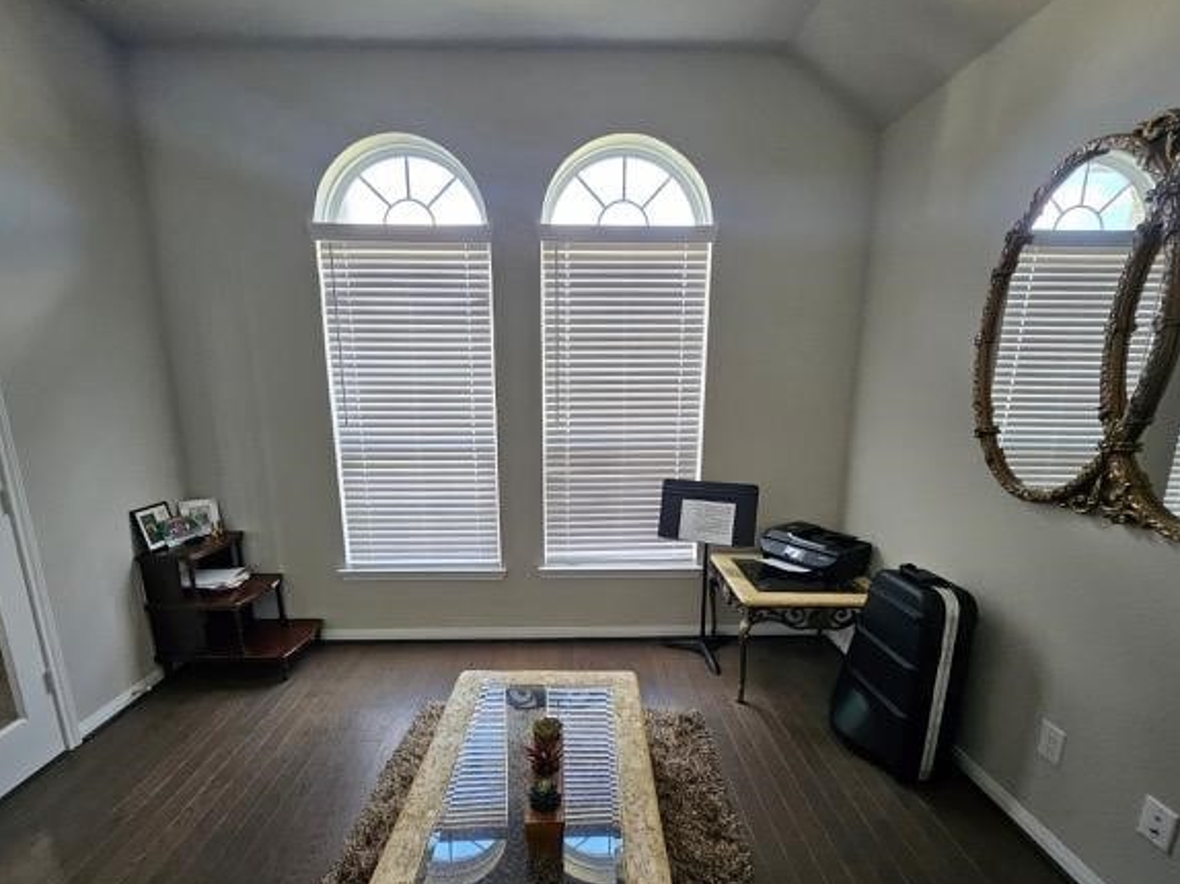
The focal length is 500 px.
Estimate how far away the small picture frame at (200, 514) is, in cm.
268.4
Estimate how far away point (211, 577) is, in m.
2.602
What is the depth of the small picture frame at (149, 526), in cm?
246.5
